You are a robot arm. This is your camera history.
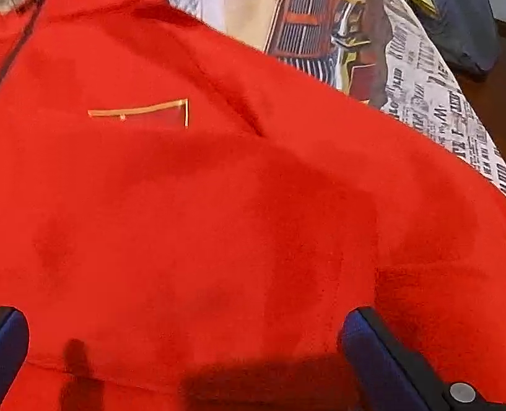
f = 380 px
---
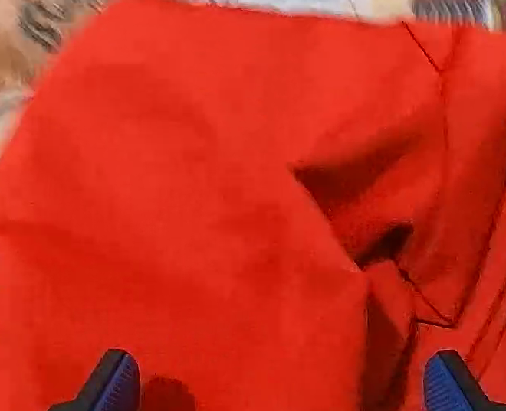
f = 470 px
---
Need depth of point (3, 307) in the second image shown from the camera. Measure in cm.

About 14.4 centimetres

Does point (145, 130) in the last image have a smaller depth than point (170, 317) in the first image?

No

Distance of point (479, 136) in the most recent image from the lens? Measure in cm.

About 13.2 centimetres

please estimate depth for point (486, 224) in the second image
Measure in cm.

About 13.1 centimetres

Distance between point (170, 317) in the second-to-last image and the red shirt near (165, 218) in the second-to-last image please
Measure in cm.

About 4.4 centimetres

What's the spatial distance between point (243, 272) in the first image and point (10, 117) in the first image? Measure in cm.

About 16.2 centimetres

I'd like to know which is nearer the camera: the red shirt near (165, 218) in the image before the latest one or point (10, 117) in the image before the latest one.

The red shirt near (165, 218) in the image before the latest one

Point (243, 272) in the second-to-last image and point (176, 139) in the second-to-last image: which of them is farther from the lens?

Point (176, 139) in the second-to-last image

